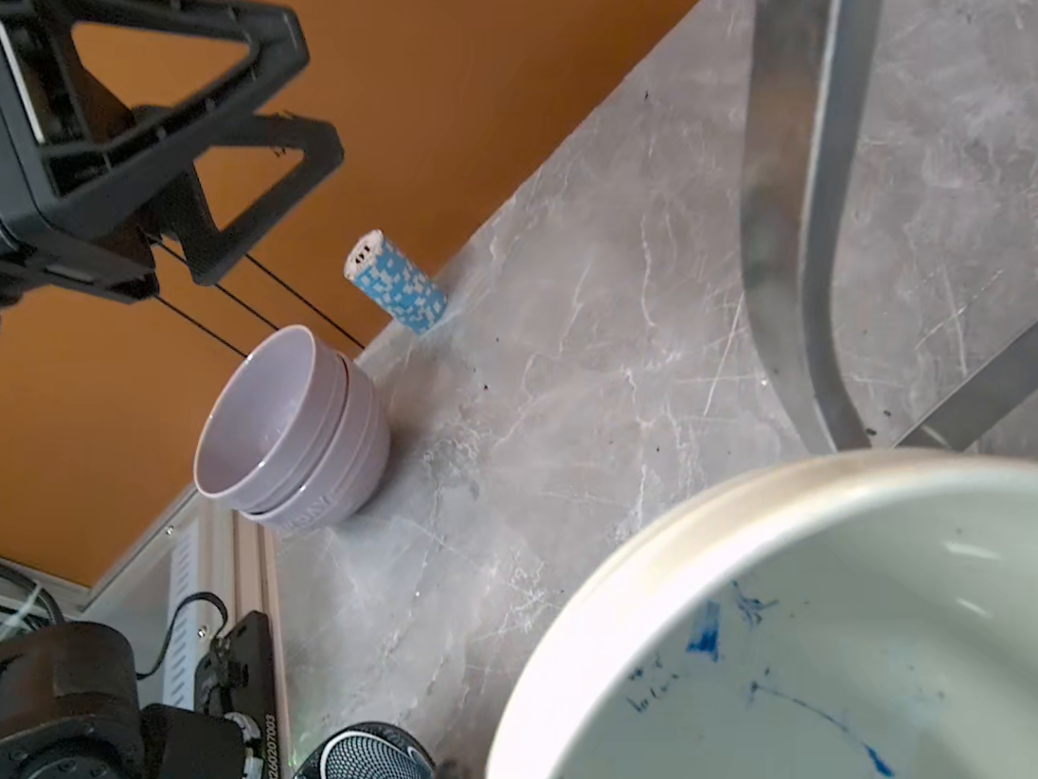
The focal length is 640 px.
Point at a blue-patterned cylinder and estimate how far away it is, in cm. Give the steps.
Position in the image: (395, 278)
Opposite edges: (354, 246), (437, 324)
Span in the image = √((437 − 354)² + (324 − 246)²) = 114 px
True span ≈ 7.8 cm
Depth = focal length × true span / span in the image = 640 × 7.8 / 114 = 43.8 cm
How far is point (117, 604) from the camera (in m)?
0.601
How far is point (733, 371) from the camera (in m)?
0.304
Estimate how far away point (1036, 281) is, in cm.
24.1
